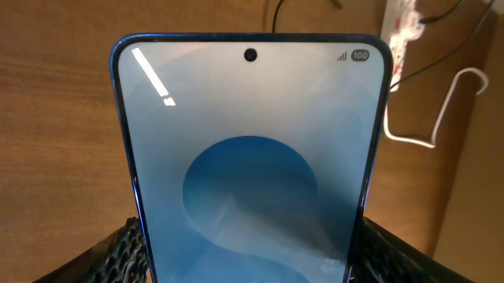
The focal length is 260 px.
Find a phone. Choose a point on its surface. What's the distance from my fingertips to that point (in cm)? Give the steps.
Where the fingertips would meet: at (249, 232), depth ≈ 9.5 cm
Phone: at (250, 109), depth ≈ 7.2 cm
Ahead = object depth - fingertip depth = 7.2 - 9.5 = -2.3 cm
Right of the fingertips ≈ 0.0 cm
Down from the fingertips ≈ -4.3 cm
Total distance = sqrt(ahead^2 + right^2 + down^2) = sqrt((-2.3)^2 + 0.0^2 + (-4.3)^2) = 4.9 cm
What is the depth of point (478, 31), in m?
0.69
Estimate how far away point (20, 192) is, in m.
0.29
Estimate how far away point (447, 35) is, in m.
0.63
